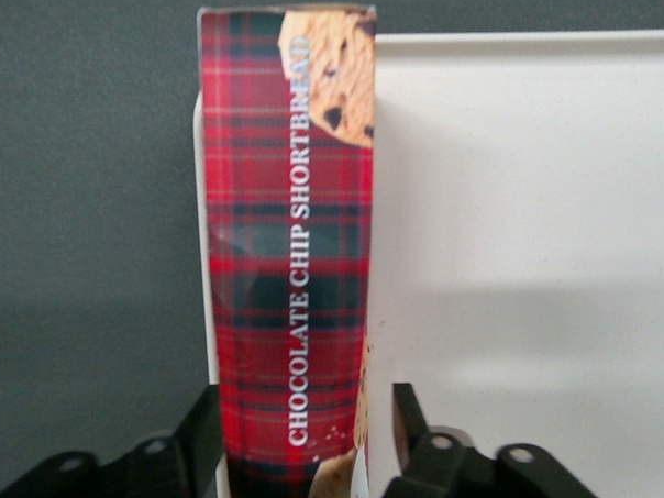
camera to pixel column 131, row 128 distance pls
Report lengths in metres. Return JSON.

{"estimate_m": 0.185}

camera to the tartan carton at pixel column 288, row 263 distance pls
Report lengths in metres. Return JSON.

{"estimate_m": 0.104}

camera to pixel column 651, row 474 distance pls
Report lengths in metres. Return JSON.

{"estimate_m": 0.201}

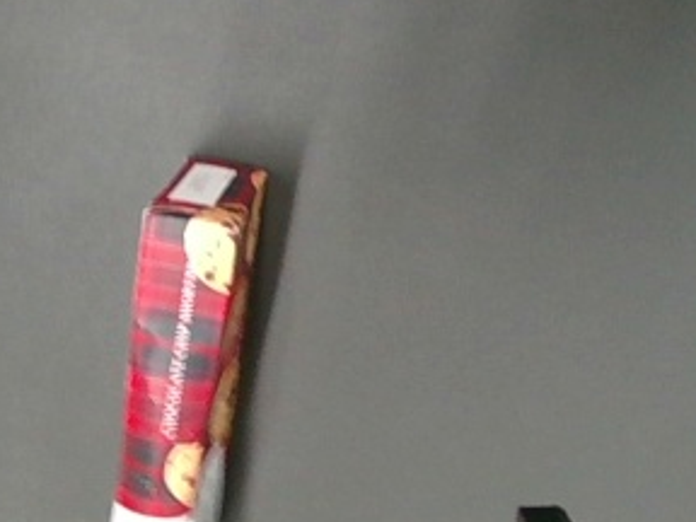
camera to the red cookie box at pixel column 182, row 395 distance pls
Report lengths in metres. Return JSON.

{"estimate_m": 0.409}

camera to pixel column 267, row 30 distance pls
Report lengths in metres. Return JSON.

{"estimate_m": 0.440}

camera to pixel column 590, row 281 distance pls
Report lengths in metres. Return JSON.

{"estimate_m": 0.486}

